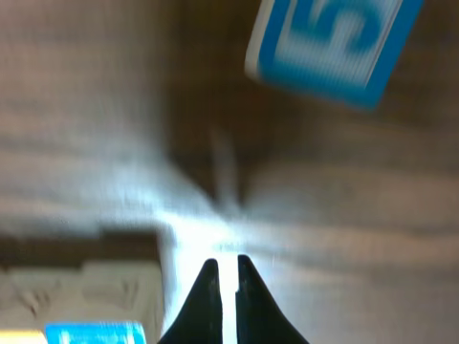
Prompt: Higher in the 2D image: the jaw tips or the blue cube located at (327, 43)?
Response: the blue cube located at (327, 43)

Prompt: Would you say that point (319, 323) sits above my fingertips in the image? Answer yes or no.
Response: no

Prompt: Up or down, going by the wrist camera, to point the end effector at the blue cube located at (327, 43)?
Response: up

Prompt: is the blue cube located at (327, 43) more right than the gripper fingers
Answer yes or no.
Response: yes

